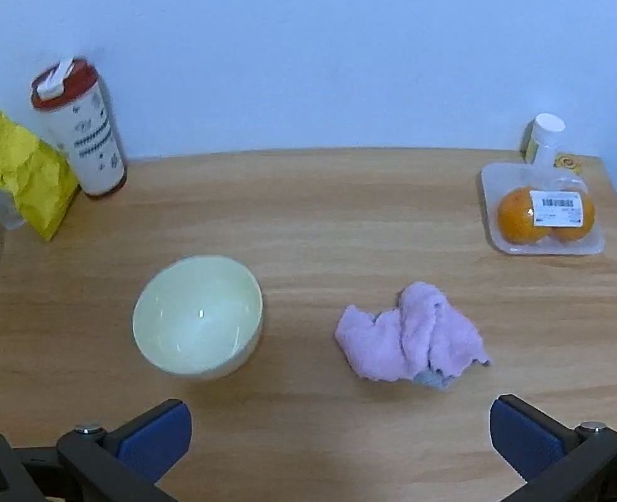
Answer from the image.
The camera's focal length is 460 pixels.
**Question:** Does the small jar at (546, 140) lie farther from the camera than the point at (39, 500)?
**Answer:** yes

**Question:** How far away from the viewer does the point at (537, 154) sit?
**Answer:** about 52.0 cm

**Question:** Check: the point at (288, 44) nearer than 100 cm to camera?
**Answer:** yes

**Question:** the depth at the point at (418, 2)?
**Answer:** about 43.0 cm

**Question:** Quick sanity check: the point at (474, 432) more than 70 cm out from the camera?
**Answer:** no

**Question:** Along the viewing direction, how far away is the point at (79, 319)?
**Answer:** about 48.0 cm

